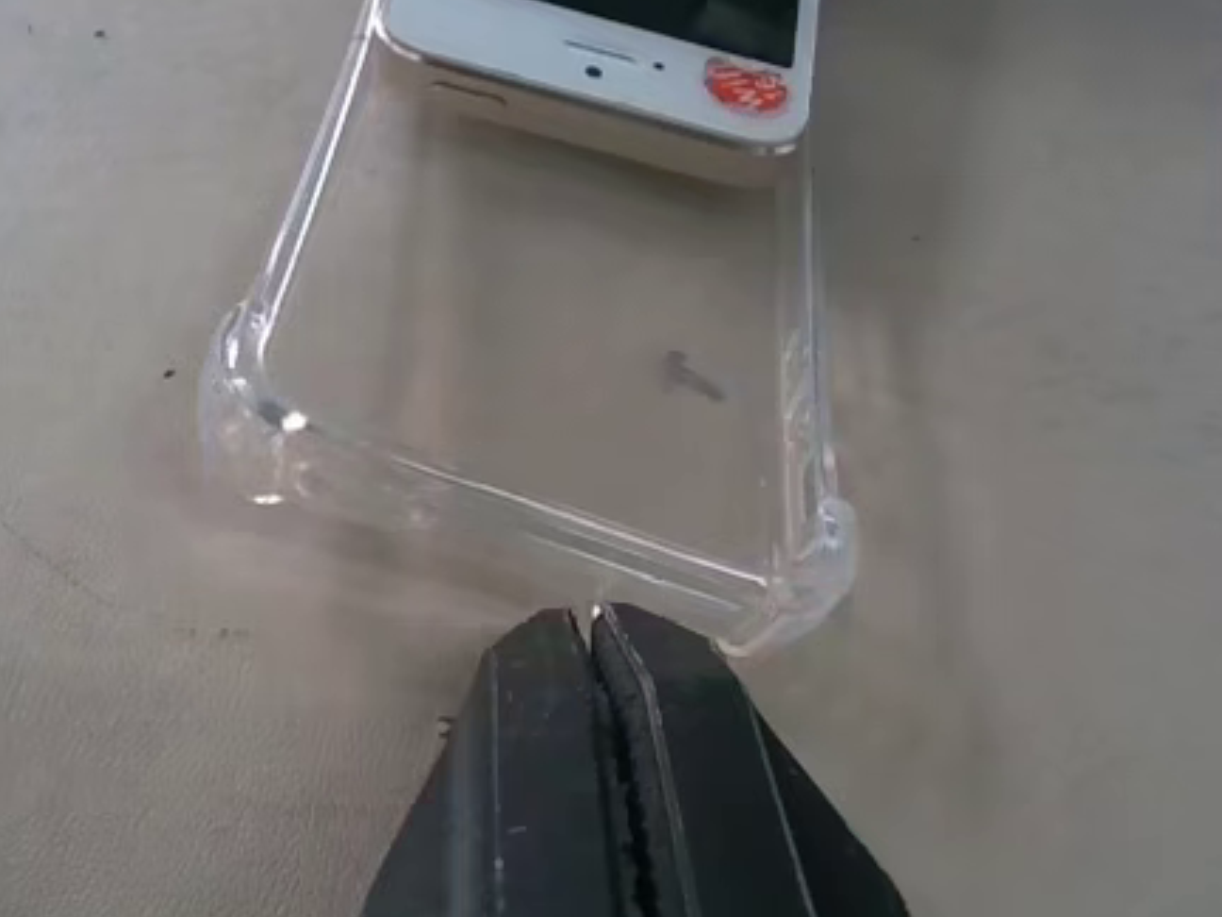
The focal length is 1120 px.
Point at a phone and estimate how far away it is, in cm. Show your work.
Position in the image: (640, 26)
Edge pixels: (386, 39), (813, 39)
Apparent span = 813 - 386 = 427 px
Actual span: about 5.3 cm
Distance = focal length * actual span / apparent span = 1120 * 5.3 / 427 = 13.9 cm
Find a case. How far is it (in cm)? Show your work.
Position in the image: (516, 349)
Edge pixels: (284, 219), (831, 450)
Apparent span = sqrt((831 - 284)^2 + (450 - 219)^2) = 594 px
Actual span: about 6.5 cm
Distance = focal length * actual span / apparent span = 1120 * 6.5 / 594 = 12.3 cm
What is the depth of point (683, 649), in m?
0.091
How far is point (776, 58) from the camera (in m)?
0.134
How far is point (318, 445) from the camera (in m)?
0.107
